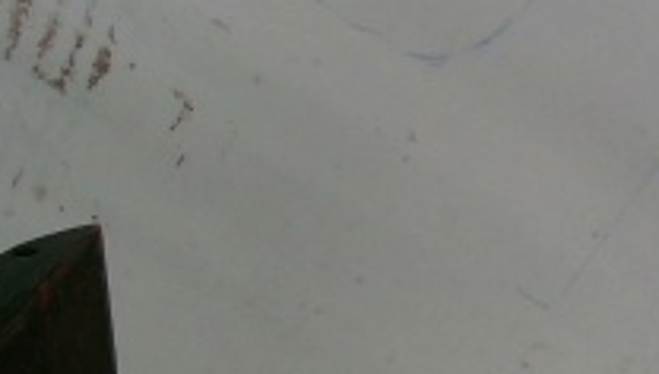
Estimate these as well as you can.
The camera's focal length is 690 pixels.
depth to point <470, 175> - 21.8 centimeters
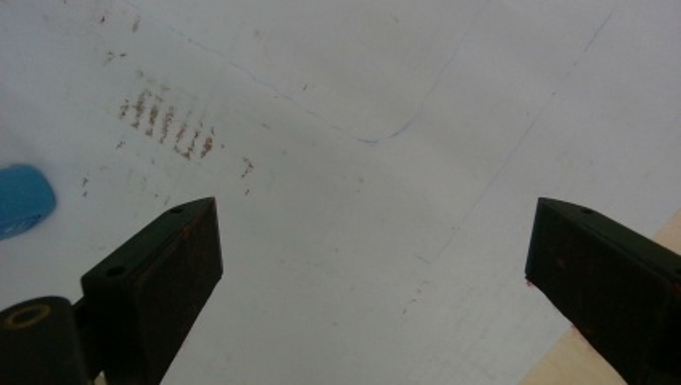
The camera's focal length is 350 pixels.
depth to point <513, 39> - 19.7 centimeters
